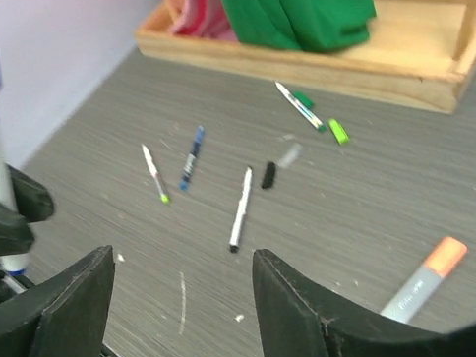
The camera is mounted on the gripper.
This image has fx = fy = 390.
Input: Exercise: find the lateral displacement from the fingertips to the orange marker. Round it.
Output: 24 cm right
Input: Camera-to-orange marker range? Round it.
Output: 38 cm
Input: Tell me how much farther the gripper must advance to line up with the blue pen at column 191, row 160. Round it.
Output: 35 cm
